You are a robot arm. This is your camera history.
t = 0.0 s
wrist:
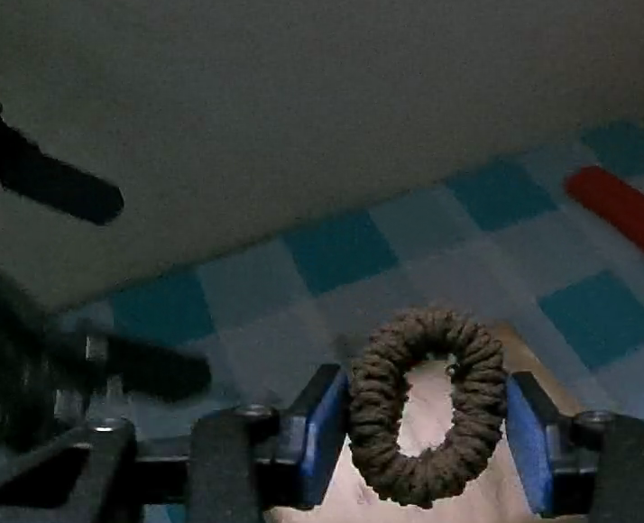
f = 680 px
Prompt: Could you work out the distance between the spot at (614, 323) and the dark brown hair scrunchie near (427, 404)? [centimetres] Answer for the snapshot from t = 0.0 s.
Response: about 15.0 centimetres

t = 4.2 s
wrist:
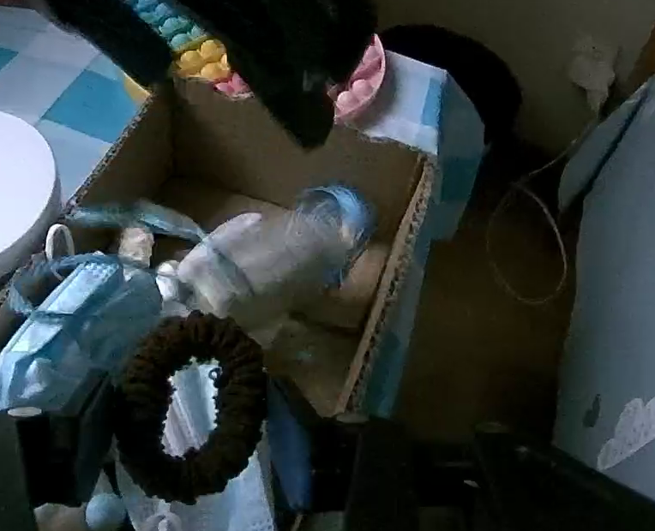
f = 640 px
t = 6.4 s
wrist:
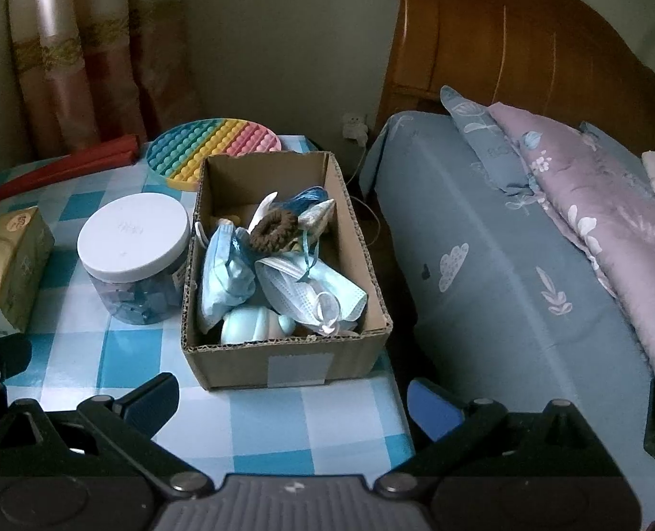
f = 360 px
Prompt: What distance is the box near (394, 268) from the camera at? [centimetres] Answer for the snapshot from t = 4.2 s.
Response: about 24.7 centimetres

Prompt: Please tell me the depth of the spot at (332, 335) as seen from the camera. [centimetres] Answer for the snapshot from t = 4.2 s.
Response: about 29.9 centimetres

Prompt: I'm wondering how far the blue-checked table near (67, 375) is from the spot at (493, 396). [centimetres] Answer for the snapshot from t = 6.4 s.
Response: about 62.3 centimetres

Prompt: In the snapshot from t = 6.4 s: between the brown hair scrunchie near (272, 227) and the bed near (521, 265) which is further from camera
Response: the bed

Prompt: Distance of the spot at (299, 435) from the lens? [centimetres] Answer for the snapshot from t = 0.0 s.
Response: about 11.7 centimetres

